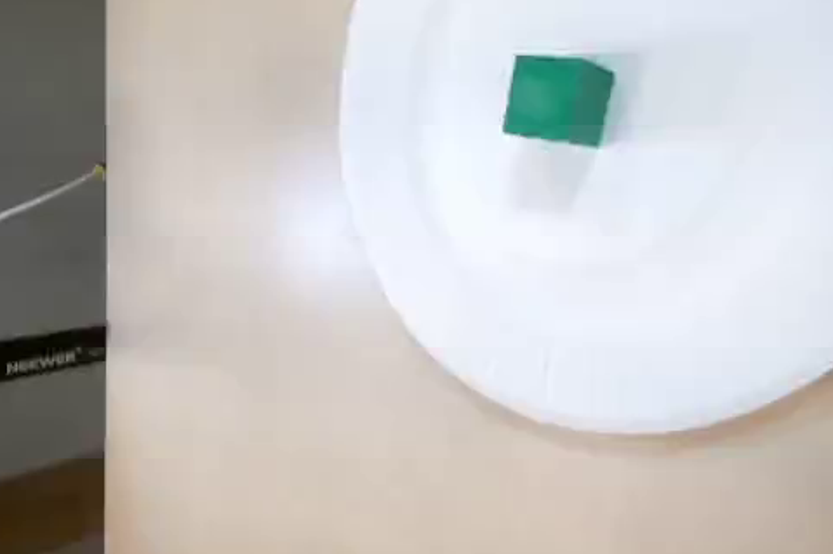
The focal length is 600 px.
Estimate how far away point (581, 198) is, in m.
0.186
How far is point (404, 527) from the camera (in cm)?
27.0
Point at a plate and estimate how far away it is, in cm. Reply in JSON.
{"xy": [701, 311], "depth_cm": 16.5}
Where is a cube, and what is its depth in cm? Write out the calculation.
Location: (560, 103)
Edges: (510, 89), (608, 107)
Span in the image = sqrt((608 - 510)^2 + (107 - 89)^2) = 100 px
Actual span ≈ 2.9 cm
Depth = focal length * actual span / span in the image = 600 * 2.9 / 100 = 17.4 cm
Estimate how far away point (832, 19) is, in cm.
13.9
